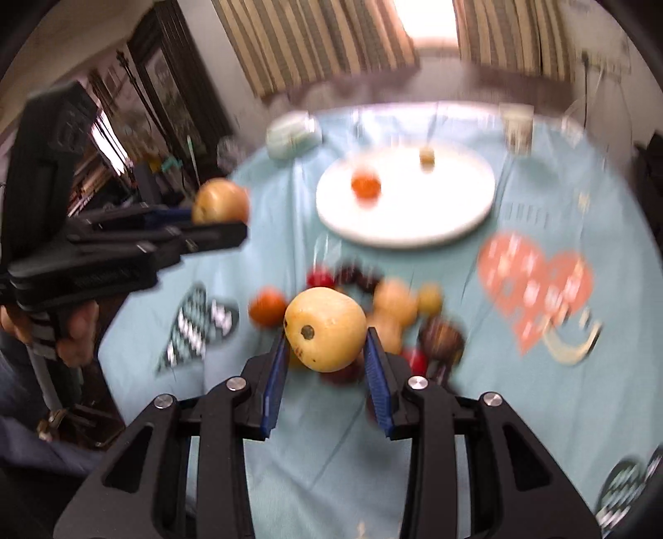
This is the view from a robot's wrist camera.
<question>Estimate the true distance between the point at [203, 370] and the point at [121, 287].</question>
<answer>Approximately 9.1 inches</answer>
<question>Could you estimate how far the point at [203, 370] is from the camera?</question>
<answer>Approximately 10.4 inches</answer>
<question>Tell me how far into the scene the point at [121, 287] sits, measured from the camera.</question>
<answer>Approximately 3.0 inches</answer>
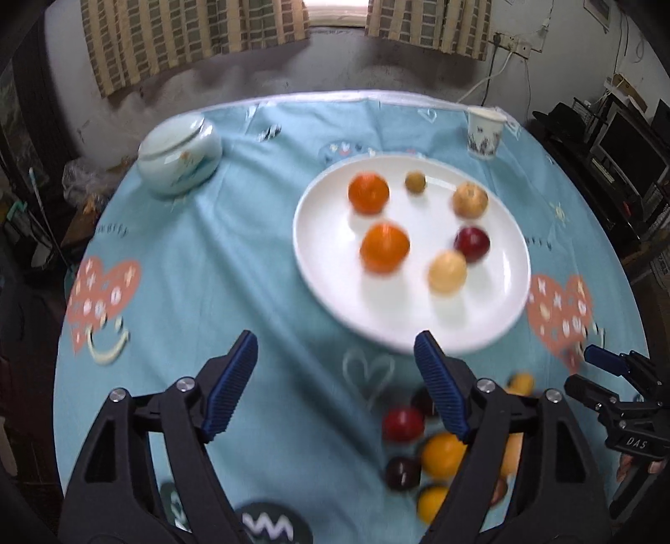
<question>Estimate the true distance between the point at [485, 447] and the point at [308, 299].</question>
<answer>Approximately 7.7 inches</answer>
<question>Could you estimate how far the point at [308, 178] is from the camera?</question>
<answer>Approximately 12.5 inches</answer>
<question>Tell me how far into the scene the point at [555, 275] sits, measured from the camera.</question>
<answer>Approximately 9.5 inches</answer>
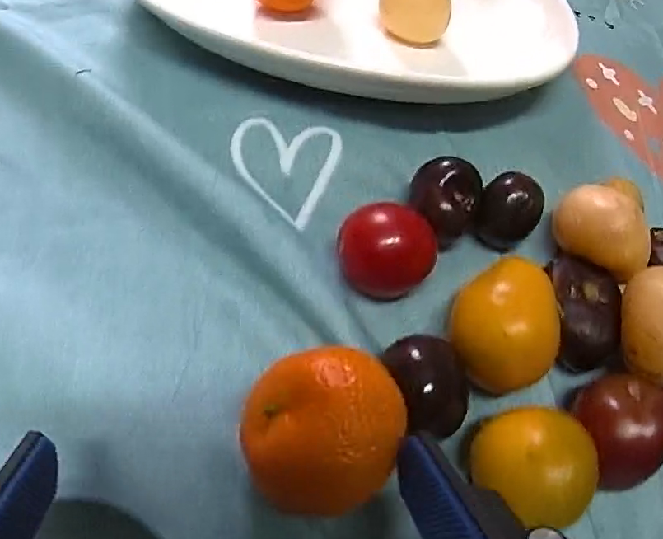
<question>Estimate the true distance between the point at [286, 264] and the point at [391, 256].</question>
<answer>Approximately 1.3 inches</answer>
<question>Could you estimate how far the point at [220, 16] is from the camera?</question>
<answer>Approximately 8.8 inches</answer>
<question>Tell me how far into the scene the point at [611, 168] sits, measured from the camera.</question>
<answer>Approximately 9.0 inches</answer>
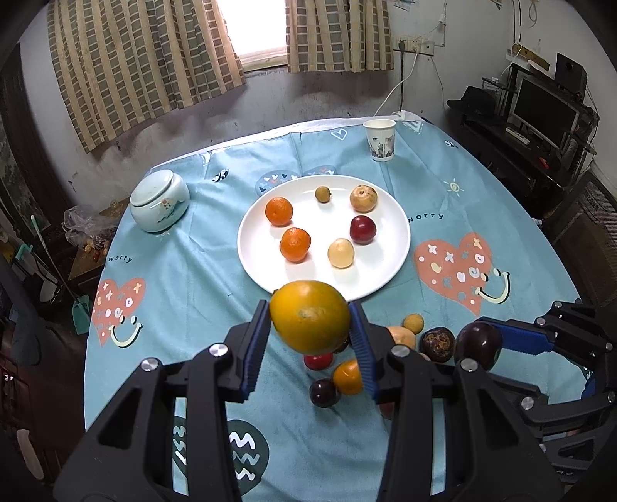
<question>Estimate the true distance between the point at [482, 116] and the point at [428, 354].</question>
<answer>Approximately 47.3 inches</answer>
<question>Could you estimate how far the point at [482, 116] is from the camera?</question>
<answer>Approximately 31.8 inches</answer>
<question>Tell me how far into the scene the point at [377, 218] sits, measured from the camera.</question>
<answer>Approximately 14.7 inches</answer>
